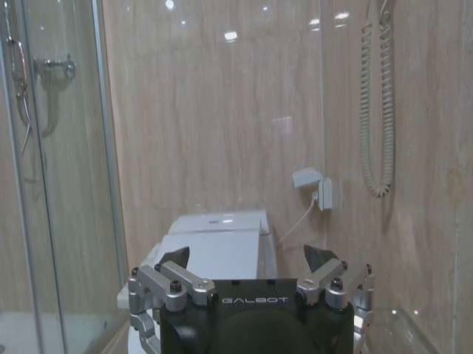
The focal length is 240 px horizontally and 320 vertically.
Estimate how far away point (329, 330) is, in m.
0.117
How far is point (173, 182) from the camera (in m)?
1.240
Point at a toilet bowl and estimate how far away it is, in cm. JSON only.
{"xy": [232, 246], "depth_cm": 84.2}
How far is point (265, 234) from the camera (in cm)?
100.8
